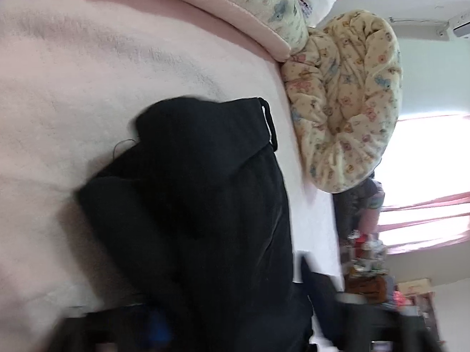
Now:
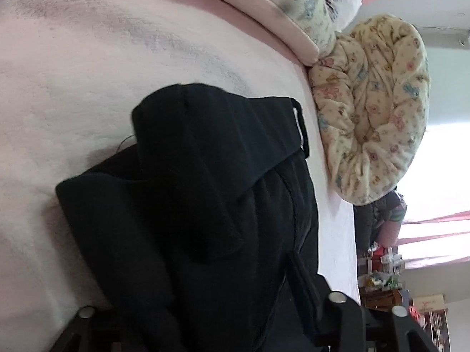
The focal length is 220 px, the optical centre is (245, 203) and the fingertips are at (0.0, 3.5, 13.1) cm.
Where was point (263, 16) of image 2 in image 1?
[236, 20]
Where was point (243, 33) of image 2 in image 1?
[218, 38]
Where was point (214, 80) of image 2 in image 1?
[191, 86]
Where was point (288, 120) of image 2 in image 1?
[257, 119]
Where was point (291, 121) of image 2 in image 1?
[259, 119]
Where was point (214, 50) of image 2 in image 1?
[190, 58]
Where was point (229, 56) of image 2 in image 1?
[204, 63]
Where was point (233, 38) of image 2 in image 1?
[208, 45]
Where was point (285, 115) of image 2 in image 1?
[254, 114]
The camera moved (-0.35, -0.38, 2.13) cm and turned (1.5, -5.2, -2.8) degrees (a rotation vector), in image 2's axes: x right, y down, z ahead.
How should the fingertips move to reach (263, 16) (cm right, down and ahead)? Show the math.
In image 1: (236, 20)
Lens distortion: too large to triangulate
Estimated depth ≈ 18.6 cm
Right of the camera ≈ 2.2 cm
Down from the camera ≈ -21.9 cm
Offset = (right, down, depth) - fingertips = (2.2, -21.9, 18.6) - (0.0, 3.5, 13.1) = (2.2, -25.4, 5.5) cm
Between the fingers? no
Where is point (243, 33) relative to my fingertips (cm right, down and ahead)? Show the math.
In image 1: (218, 38)
Lens distortion: noticeable, but triangulation still works here
Corrected for the turn = (218, 38) rotated by (-1.5, 5.2, 2.8) degrees = (246, 47)
Shift in y = 47 - 33 = 14 px
Pixels from centre = 47 - 203 = -156 px
Depth = (focal length · move down - pixels from centre · move ahead) / shift = (220 · (-0.38) - (-156) · 2.13) / 14 = (-83.6 - (-332.28)) / 14 = 248.68 / 14 = 17.8 cm
Right of the camera ≈ -0.1 cm
Down from the camera ≈ -17.7 cm
Offset = (right, down, depth) - fingertips = (-0.1, -17.7, 17.8) - (0.0, 3.5, 13.1) = (-0.1, -21.2, 4.7) cm
Between the fingers? no
